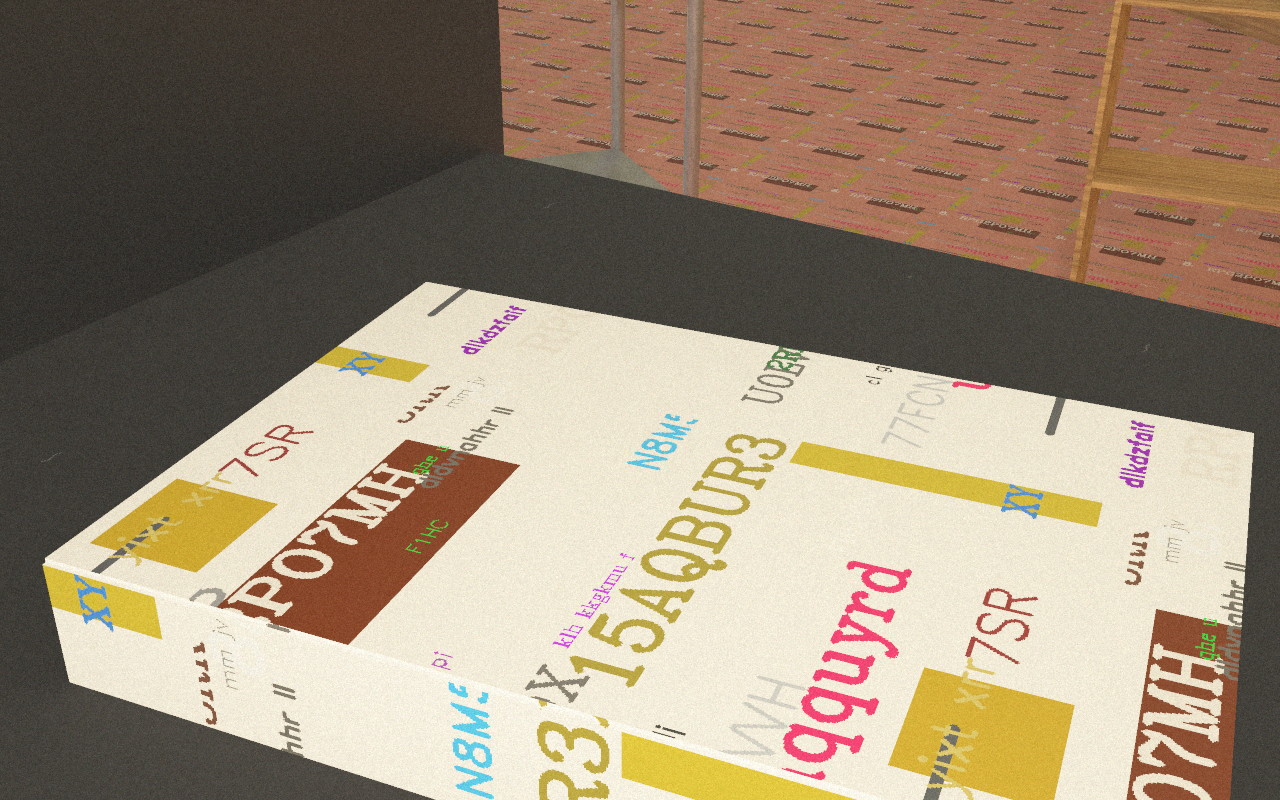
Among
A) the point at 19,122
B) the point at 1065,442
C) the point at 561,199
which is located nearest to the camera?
the point at 1065,442

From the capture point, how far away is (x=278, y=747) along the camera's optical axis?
0.30 m

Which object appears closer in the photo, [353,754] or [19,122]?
[353,754]

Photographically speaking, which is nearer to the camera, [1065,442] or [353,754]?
[353,754]

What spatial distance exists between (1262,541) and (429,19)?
0.39m

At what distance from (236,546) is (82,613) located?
0.04 metres

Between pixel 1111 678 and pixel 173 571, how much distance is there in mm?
195

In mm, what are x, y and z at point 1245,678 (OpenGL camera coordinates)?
(140, -64, -329)

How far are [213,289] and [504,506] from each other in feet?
0.78

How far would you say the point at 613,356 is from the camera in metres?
0.40

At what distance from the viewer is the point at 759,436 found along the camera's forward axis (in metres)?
0.36

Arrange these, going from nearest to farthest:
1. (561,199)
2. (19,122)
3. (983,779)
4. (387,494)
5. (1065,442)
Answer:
1. (983,779)
2. (387,494)
3. (1065,442)
4. (19,122)
5. (561,199)

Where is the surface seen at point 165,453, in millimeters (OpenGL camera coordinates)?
(-139, -16, -415)

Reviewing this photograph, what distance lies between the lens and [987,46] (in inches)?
151.94

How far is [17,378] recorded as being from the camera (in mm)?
456

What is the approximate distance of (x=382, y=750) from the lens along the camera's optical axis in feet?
0.96

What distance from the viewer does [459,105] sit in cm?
63.5

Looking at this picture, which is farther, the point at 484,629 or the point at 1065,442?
the point at 1065,442

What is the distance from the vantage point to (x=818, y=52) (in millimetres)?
3788

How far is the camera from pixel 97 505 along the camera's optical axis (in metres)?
0.39

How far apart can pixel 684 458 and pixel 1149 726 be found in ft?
0.42

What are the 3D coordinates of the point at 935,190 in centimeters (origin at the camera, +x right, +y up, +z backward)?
(59.1, 41.9, -284.5)

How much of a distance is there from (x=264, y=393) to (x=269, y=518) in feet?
0.43
